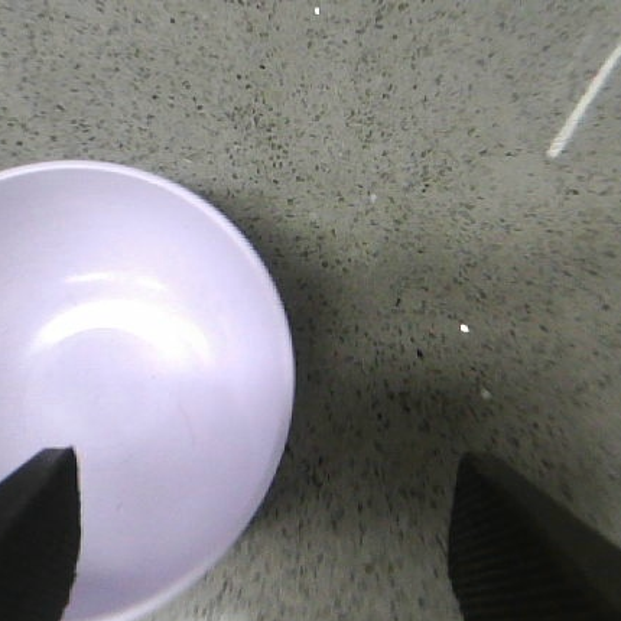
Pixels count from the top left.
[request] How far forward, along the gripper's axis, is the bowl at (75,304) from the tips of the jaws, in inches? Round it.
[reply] Close to 6 in.
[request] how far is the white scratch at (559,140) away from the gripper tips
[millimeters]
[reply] It measures 228 mm.
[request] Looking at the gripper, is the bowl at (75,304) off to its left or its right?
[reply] My answer: left.
